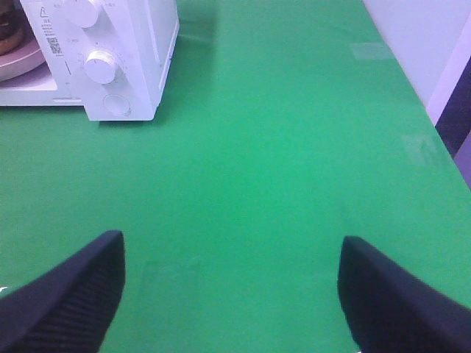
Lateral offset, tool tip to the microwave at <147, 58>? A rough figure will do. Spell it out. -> left by four inches
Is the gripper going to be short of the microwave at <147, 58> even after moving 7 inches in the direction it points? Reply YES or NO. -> YES
